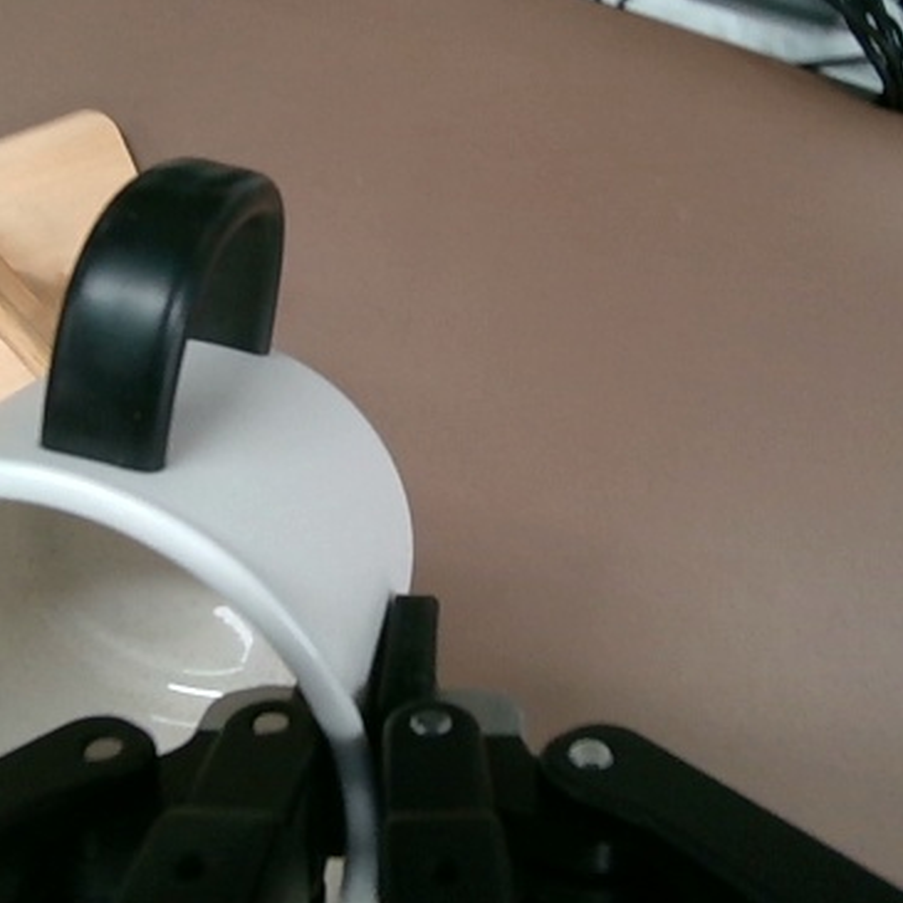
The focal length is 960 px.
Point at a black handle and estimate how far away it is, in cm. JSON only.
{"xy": [162, 315], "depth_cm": 11.7}
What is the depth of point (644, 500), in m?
0.48
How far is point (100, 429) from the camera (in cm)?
11.9
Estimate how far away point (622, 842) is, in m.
0.10
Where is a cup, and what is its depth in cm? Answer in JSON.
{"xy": [223, 483], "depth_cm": 12.9}
